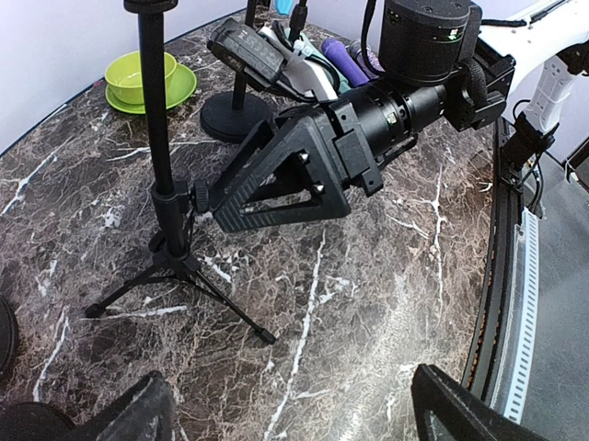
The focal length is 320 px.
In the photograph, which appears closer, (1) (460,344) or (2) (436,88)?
(2) (436,88)

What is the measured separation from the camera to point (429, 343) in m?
0.328

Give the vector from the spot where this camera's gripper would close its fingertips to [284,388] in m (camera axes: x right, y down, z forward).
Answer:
(-0.005, 0.107, 0.184)

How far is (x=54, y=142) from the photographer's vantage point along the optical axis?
1.209 feet

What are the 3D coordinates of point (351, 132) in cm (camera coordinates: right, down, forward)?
(3.8, -5.3, 18.2)

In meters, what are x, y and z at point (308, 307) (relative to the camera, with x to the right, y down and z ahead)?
(0.023, 0.091, 0.327)

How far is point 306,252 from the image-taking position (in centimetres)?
36.2

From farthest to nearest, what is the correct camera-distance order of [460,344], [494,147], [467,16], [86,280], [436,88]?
[494,147] → [460,344] → [86,280] → [436,88] → [467,16]

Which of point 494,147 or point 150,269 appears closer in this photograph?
point 150,269

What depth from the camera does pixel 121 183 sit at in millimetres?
359

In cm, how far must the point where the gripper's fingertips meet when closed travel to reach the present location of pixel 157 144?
13.2

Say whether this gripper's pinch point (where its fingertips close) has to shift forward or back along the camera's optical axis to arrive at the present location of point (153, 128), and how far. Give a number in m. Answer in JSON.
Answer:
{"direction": "forward", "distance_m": 0.053}

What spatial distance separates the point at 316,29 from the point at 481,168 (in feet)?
1.720

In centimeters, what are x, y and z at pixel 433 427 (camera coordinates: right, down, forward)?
(4.5, 6.3, 7.6)

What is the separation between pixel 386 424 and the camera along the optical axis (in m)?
0.271

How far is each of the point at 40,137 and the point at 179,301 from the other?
0.345 m

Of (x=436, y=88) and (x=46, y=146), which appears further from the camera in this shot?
(x=46, y=146)

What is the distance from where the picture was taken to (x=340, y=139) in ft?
0.591

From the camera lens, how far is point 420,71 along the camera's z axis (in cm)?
18.2

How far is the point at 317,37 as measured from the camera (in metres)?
0.682

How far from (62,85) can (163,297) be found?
420 mm

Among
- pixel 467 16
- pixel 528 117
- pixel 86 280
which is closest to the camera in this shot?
pixel 467 16

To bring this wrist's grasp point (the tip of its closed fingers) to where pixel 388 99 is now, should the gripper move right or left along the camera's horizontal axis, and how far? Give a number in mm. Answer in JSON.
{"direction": "right", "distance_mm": 71}

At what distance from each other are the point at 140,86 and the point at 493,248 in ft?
1.912

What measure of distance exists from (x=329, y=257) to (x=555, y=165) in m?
0.783

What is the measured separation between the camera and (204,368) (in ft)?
0.891

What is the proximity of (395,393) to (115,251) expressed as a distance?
0.341m
